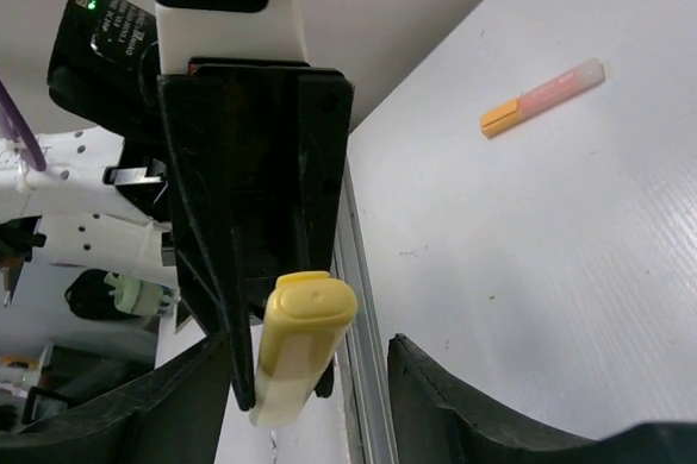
Would the hand remain short of the marker at [584, 76] following a 76 centimeters forward move along its axis?
no

how far sideways is the marker at [584, 76] from the tool tip
No need to be exact. Answer in a sentence.
The left-right offset of the marker at [584, 76] with respect to the end effector is 24 centimeters to the right.

